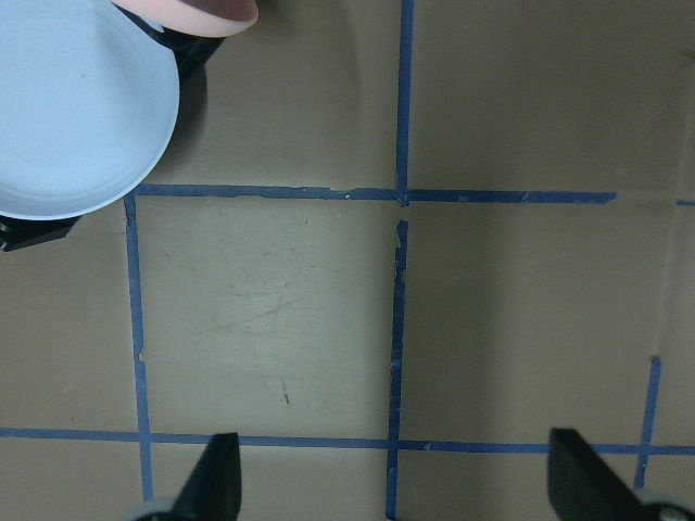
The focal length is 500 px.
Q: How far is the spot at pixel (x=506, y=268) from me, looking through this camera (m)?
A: Roughly 0.456 m.
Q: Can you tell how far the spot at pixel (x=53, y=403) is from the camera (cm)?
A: Roughly 49.3 cm.
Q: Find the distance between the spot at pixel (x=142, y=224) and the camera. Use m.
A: Roughly 0.459 m.
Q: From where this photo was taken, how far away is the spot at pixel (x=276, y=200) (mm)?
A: Roughly 451 mm.
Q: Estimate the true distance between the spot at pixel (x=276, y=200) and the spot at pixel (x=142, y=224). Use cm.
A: Roughly 12.5 cm.
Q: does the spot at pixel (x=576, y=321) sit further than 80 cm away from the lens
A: No.
